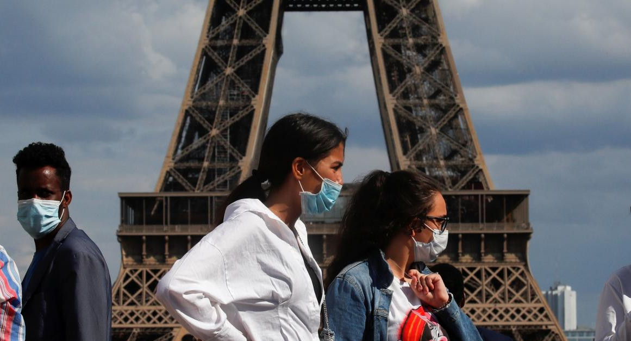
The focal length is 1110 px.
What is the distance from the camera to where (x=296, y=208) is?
5.67 metres

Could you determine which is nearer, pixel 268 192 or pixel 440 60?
pixel 268 192

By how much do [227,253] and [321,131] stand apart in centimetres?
92

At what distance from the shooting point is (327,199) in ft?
18.5

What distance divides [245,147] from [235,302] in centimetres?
3754

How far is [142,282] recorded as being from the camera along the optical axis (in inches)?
1506

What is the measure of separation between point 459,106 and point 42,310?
1445 inches

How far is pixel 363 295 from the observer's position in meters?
6.07

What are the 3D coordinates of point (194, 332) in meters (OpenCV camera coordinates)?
(-0.54, 0.73, 5.00)

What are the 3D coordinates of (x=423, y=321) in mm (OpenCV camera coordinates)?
(596, 833, 6125)

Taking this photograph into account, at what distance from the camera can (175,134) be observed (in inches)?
1599

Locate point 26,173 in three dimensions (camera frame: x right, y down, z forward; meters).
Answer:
(-1.58, 0.02, 6.07)

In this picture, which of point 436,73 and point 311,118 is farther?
point 436,73

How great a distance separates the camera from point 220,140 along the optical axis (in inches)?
1626

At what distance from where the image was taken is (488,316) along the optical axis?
124 feet

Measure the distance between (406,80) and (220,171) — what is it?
7.96 meters

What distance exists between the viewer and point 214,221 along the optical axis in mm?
5781

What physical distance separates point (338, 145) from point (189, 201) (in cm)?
3382

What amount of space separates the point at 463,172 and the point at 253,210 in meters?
36.4

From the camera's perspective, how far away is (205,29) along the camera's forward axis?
1668 inches

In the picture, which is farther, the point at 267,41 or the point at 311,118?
the point at 267,41
